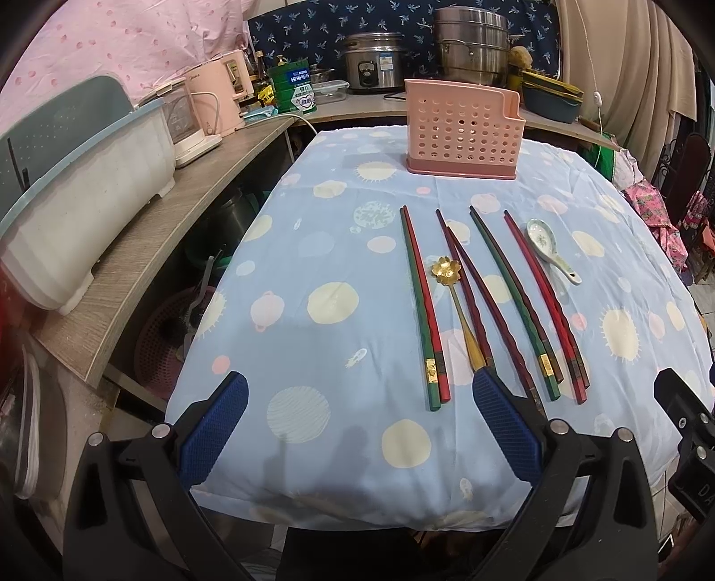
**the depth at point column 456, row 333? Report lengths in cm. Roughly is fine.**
roughly 21 centimeters

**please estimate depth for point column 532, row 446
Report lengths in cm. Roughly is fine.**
roughly 6 centimeters

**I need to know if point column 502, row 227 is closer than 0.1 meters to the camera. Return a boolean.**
false

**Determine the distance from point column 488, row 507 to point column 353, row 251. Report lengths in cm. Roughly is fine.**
roughly 26 centimeters

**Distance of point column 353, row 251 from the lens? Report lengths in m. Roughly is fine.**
roughly 0.29 meters

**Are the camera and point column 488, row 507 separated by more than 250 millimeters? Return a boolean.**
false

